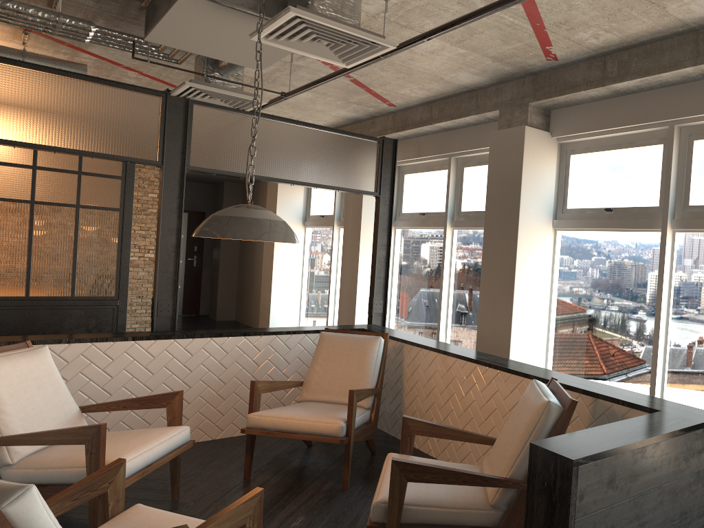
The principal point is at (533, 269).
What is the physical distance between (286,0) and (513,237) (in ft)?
7.71

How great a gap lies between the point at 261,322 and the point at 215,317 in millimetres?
2506

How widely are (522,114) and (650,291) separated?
6.12 feet

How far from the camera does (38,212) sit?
5.01 metres

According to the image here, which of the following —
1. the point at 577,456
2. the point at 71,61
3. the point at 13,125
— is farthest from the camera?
the point at 71,61

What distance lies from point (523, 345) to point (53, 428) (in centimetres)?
311

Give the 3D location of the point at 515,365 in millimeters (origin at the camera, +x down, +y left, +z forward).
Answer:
(653, 121, 3903)

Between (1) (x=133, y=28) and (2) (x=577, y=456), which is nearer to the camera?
(2) (x=577, y=456)

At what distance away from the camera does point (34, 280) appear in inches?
197

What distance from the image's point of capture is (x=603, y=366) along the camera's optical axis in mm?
4710

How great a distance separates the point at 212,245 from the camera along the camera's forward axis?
11.7m

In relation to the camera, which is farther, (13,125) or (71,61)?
(71,61)

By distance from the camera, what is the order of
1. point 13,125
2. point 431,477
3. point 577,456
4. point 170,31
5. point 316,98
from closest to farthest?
point 577,456
point 431,477
point 170,31
point 13,125
point 316,98

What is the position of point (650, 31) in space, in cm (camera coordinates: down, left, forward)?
(-157, -76, 375)

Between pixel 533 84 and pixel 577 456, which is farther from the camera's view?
pixel 533 84

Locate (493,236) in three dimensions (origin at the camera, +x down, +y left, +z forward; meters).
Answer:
(-0.29, 0.35, 5.02)

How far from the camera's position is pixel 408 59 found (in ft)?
15.1

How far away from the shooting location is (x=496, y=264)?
16.4ft

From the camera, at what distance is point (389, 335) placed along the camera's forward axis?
489 cm

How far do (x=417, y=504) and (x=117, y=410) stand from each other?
2.05 meters

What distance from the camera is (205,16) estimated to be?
133 inches

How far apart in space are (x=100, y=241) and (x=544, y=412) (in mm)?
4938

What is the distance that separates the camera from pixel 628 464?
2345 millimetres
